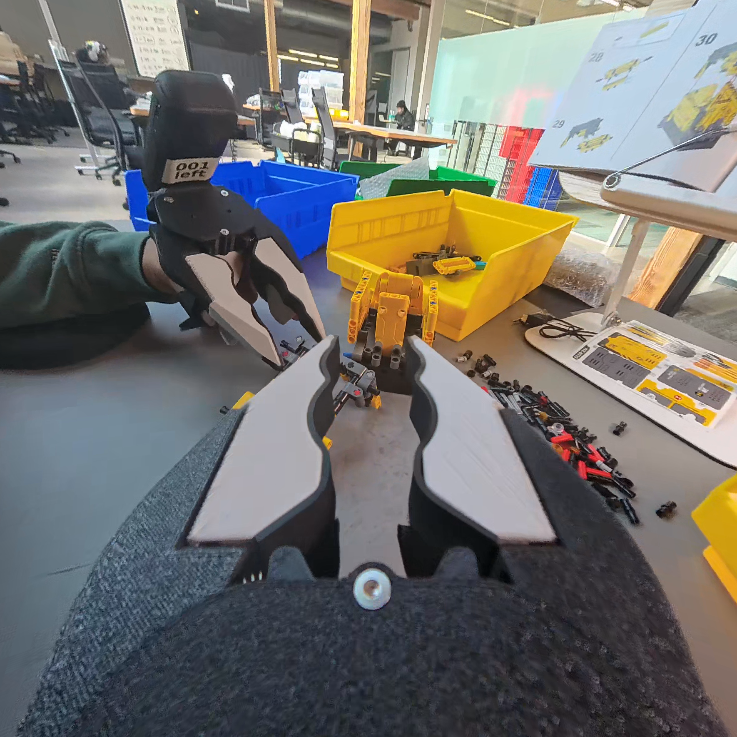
The image puts the spot at pixel 703,265 at a depth of 1530 mm.
The depth of the larger yellow beam chassis near 389,318 is 272 mm.
The difference in camera distance, the spot at pixel 484,92 minus the spot at pixel 736,211, is 4347 mm.
